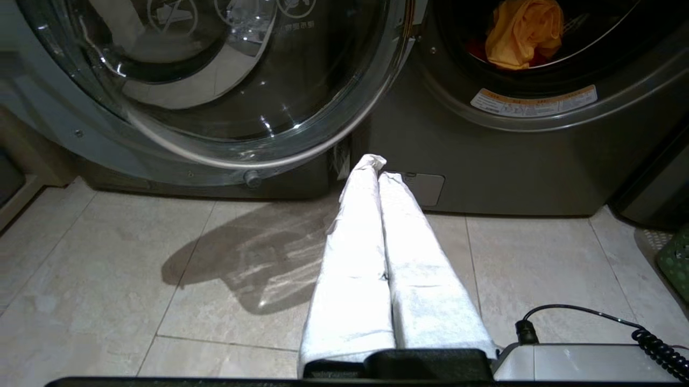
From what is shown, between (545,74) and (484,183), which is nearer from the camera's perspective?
(545,74)

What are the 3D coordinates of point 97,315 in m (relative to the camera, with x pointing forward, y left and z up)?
(0.806, 0.570, -0.265)

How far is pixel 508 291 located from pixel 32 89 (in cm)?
92.7

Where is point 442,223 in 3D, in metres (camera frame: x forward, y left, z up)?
(0.970, -0.268, -0.064)

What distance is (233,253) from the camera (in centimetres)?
91.1

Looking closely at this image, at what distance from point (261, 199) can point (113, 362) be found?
511 mm

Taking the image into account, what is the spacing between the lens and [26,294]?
2.766ft

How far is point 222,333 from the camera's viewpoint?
77.5cm

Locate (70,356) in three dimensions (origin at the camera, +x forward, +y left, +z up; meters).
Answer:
(0.748, 0.586, -0.333)

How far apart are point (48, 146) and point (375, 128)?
0.877m

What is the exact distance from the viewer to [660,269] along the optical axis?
85.6 centimetres

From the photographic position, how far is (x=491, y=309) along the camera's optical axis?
0.804 meters

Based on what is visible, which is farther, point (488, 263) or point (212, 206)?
point (212, 206)

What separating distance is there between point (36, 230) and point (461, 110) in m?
1.148

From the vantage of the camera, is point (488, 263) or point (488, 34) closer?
point (488, 34)

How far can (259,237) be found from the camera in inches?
37.18

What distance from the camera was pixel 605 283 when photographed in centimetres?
84.6

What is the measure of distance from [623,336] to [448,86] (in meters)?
0.662

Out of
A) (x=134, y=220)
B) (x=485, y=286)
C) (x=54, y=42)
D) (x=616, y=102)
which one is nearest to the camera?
(x=54, y=42)

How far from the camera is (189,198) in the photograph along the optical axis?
1.031m

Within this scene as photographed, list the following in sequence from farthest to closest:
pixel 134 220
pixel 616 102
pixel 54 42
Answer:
pixel 134 220, pixel 616 102, pixel 54 42

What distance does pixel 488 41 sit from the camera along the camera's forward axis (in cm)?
76.1

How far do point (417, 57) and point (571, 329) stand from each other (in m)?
0.673
